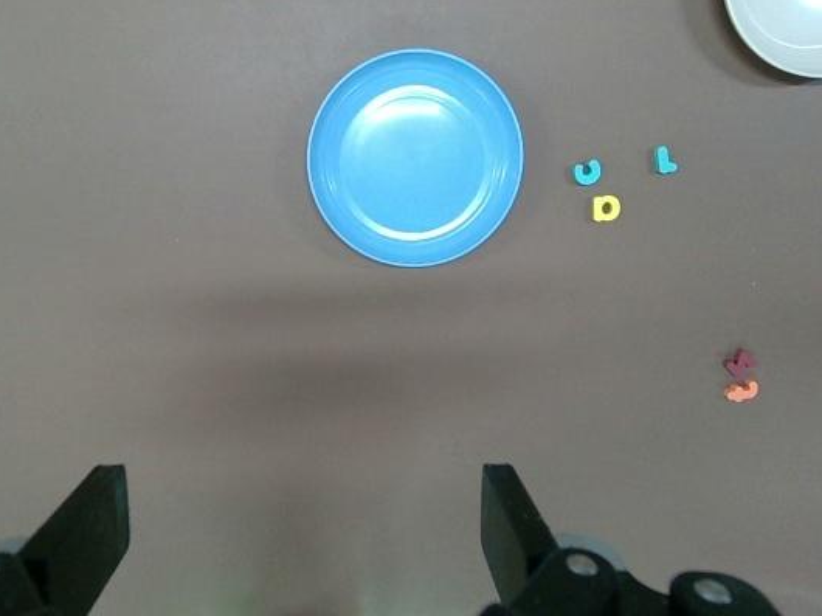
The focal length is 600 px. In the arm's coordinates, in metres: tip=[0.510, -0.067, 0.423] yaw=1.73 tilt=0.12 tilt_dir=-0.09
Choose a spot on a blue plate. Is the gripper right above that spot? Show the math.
Blue plate: at (417, 135)
Where the gripper would land: (346, 228)
Gap right in the picture ≈ 0.069 m
Gap up in the picture ≈ 0.084 m
Picture right, in the arm's axes = (cos(yaw), sin(yaw)) = (cos(1.73), sin(1.73)) = (-0.159, 0.987)
Picture up, in the arm's axes = (-sin(yaw), cos(yaw)) = (-0.987, -0.159)
Move = gap right · picture right + gap up · picture up = 0.069 · (-0.159, 0.987) + 0.084 · (-0.987, -0.159) = (-0.094, 0.055) m
New position = tip + move = (0.510, -0.067) + (-0.094, 0.055) = (0.416, -0.012) m
Length of the move = √((-0.094)² + 0.055²) = 0.109 m
Lined up (within 0.02 m)? 0.109 ≥ 0.02, so no
